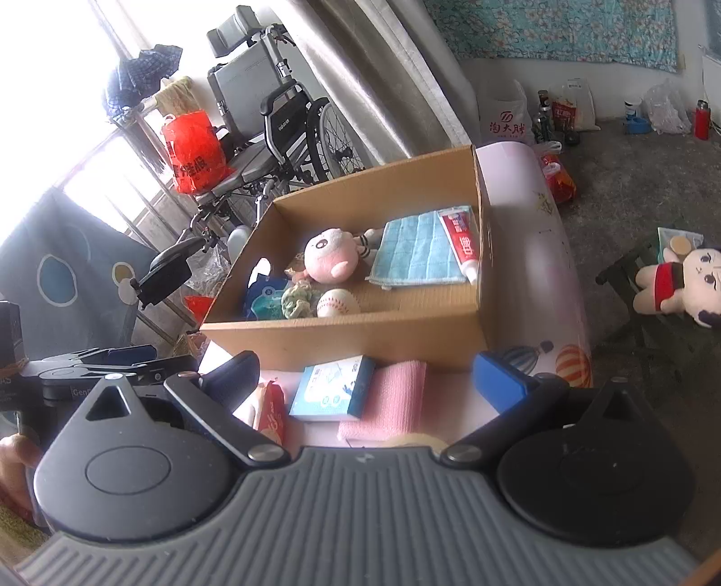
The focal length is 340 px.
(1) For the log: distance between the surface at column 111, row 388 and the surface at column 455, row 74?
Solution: That's roughly 1019 mm.
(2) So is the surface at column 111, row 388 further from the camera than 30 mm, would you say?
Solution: yes
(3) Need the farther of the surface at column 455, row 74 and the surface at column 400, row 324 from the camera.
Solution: That's the surface at column 455, row 74.
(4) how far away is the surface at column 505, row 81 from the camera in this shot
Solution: It's 1224 mm away.
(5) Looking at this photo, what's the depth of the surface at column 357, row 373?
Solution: 347 mm.
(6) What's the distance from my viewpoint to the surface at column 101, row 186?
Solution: 1173 mm or so.
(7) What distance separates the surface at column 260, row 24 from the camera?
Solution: It's 1199 mm away.
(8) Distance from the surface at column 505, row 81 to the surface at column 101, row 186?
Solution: Looks like 1906 mm.
